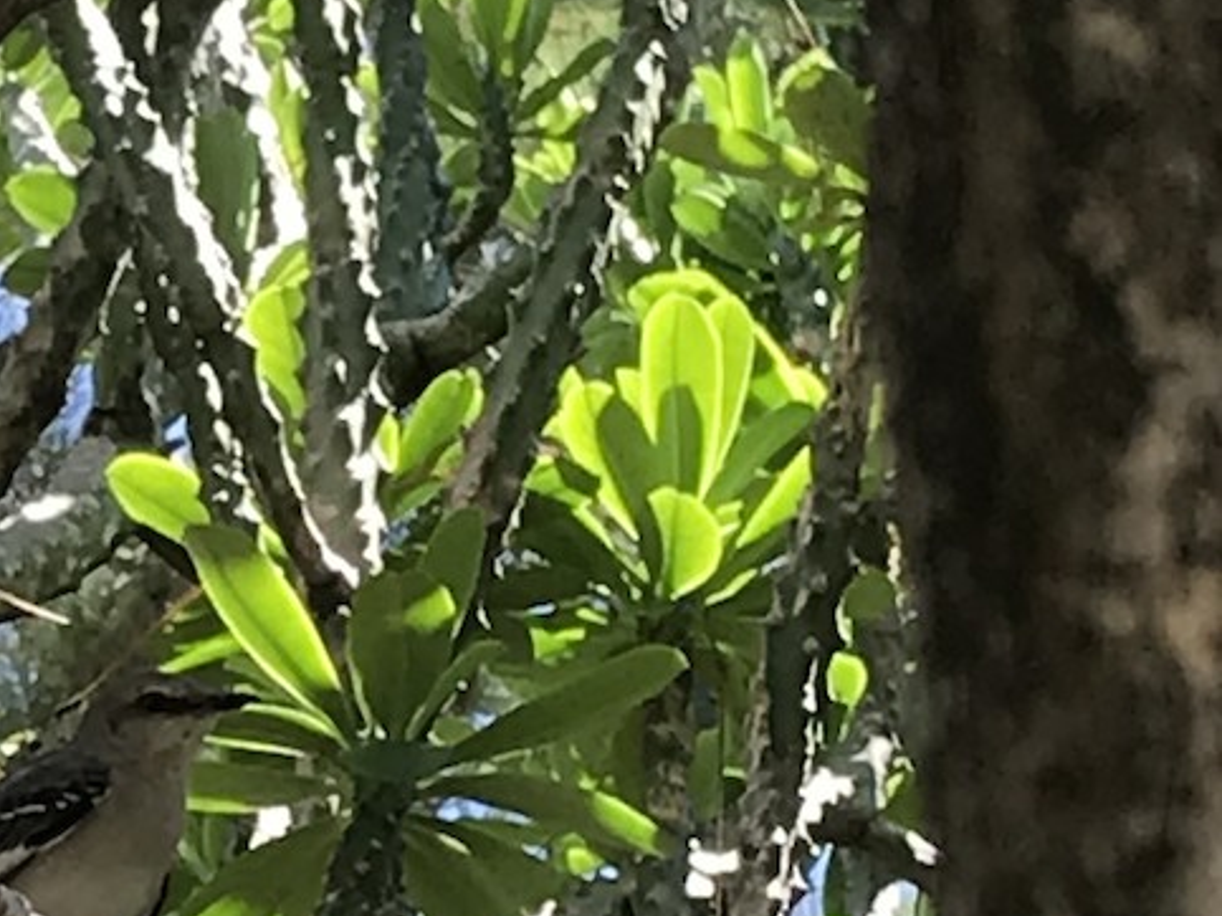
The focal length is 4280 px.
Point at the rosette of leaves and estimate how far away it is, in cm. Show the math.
Location: (388, 747)
Edges: (120, 461), (540, 904)
Size in the image = √((540 - 120)² + (904 - 461)²) = 610 px
Actual size ≈ 21.3 cm
Distance = focal length · actual size / size in the image = 4280 · 21.3 / 610 = 149.4 cm
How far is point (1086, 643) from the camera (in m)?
0.58
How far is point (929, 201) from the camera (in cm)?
59.4
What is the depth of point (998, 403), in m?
0.59
